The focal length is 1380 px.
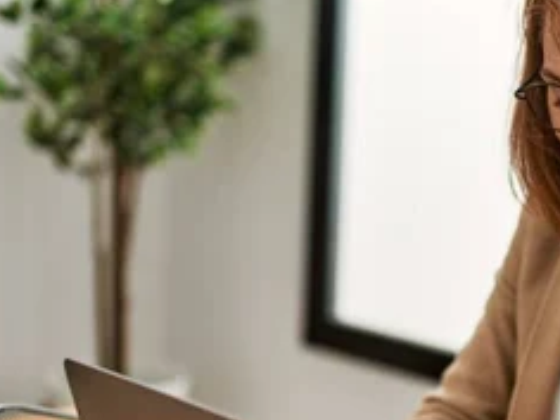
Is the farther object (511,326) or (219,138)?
(219,138)

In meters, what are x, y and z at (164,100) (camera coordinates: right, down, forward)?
(-0.24, -0.23, 3.00)

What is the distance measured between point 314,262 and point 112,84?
0.68m

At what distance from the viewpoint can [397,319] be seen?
10.5ft

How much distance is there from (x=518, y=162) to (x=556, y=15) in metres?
0.25

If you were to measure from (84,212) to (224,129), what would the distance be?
41 cm

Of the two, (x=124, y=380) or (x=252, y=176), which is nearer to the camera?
(x=124, y=380)

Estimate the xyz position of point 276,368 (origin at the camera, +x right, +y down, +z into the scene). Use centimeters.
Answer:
(-1, 40, 346)

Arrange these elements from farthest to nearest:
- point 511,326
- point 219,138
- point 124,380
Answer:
point 219,138 → point 511,326 → point 124,380

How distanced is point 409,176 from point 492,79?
0.33 metres

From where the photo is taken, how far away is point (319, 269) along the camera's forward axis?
10.8 feet

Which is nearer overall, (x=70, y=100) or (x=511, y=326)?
(x=511, y=326)

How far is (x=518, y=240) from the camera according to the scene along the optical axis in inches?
61.3

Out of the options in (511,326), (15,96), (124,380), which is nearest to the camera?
(124,380)

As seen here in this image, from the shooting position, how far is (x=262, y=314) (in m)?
3.48

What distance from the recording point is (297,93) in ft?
10.9

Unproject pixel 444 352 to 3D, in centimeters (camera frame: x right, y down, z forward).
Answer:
(36, 31, 299)

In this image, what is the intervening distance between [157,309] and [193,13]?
3.23 feet

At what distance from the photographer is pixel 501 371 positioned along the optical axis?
5.08ft

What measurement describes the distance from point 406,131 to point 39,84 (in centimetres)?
80

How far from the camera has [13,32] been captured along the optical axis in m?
3.33

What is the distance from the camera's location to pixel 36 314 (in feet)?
11.4

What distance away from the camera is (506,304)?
1.55m
